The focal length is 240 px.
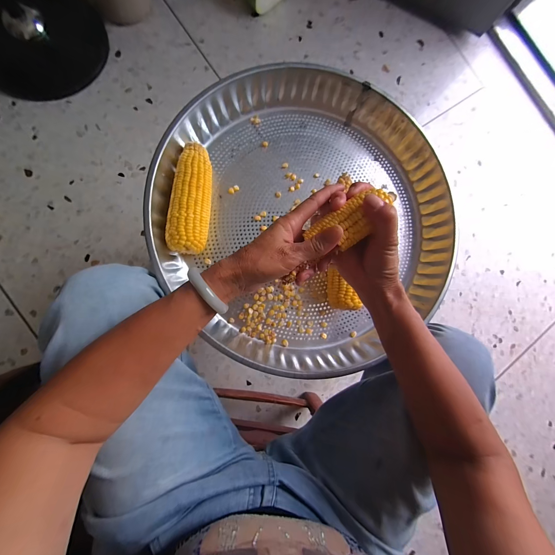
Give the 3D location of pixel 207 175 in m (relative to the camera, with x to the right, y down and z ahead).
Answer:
(-0.109, -0.159, 0.365)

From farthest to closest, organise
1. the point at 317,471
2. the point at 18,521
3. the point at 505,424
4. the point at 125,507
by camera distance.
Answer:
the point at 505,424, the point at 317,471, the point at 125,507, the point at 18,521

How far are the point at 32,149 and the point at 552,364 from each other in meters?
1.90

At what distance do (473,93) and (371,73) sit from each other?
0.43m

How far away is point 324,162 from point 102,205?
2.182ft

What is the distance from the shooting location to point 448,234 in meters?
0.41

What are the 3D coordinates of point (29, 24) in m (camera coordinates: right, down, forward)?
(-0.703, -0.718, 0.667)

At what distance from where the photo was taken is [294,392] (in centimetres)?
74.1

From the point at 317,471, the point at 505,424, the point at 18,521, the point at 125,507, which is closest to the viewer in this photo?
the point at 18,521

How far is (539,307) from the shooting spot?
0.91 meters

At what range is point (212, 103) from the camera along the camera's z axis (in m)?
0.38

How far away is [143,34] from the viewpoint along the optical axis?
29.75 inches

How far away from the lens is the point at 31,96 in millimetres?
699

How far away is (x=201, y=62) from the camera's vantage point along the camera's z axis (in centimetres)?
78.6

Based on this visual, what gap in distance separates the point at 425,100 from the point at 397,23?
0.32 meters

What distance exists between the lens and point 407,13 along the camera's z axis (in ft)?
3.06

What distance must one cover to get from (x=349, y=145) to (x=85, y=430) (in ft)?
1.83

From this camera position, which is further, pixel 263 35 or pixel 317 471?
pixel 263 35

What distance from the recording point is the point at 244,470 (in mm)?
318

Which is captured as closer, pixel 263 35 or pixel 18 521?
pixel 18 521

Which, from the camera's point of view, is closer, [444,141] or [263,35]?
[263,35]

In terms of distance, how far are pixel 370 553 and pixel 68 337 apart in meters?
0.45

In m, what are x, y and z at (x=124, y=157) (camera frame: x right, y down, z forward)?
(-0.475, -0.373, 0.732)
